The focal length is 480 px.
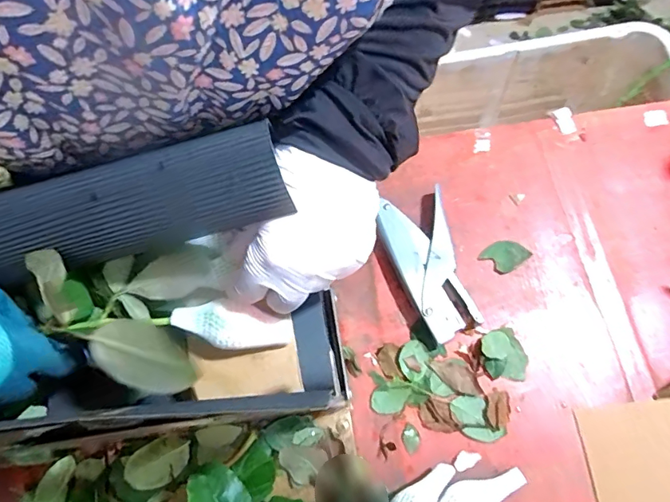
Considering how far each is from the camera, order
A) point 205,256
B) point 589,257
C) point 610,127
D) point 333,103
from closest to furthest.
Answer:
point 333,103 < point 205,256 < point 589,257 < point 610,127

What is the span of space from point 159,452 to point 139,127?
26.0 cm

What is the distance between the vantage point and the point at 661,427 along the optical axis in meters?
0.39

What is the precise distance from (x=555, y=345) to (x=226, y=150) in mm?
339

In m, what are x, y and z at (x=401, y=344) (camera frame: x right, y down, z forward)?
(0.061, 0.086, 0.438)

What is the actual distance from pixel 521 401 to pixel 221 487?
25.9 cm

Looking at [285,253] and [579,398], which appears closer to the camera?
[285,253]

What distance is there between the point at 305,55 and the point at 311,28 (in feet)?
0.06

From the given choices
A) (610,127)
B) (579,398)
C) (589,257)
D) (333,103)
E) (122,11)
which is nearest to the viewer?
(122,11)

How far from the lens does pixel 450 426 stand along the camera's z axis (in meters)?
0.41

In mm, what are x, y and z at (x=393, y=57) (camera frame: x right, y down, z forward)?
(34, -112, 282)

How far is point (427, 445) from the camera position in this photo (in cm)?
41.0

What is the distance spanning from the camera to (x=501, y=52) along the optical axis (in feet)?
3.58

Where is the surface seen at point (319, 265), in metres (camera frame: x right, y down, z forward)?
(-0.009, 0.009, 0.295)

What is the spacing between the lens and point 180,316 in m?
0.33

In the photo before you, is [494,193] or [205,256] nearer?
[205,256]

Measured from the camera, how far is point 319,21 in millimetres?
224

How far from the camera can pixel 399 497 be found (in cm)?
35.7

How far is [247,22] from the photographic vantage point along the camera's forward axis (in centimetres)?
22.4

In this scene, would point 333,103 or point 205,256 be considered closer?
point 333,103

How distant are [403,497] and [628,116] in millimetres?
454

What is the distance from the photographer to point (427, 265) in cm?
44.4

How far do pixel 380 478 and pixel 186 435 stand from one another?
16.7cm
